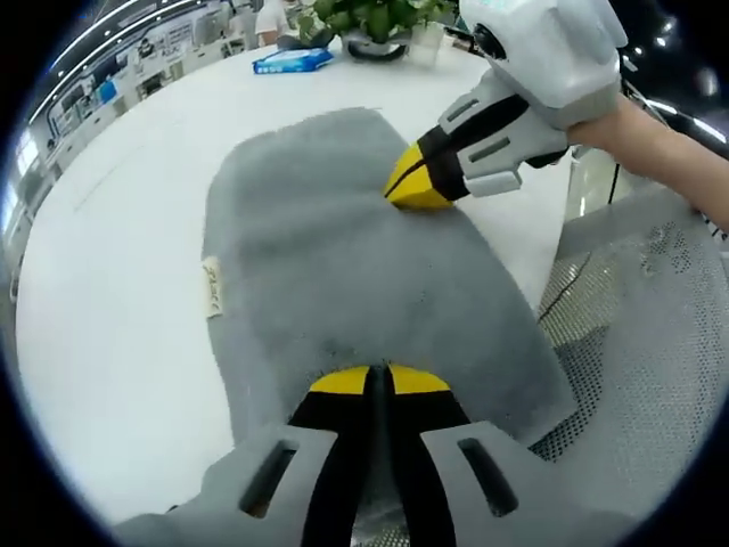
Query: Give the pixel coordinates of the small label. Not visible? Then just say 'not visible'.
Result: (x=212, y=287)
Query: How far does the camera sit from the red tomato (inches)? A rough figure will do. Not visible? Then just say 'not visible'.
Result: not visible
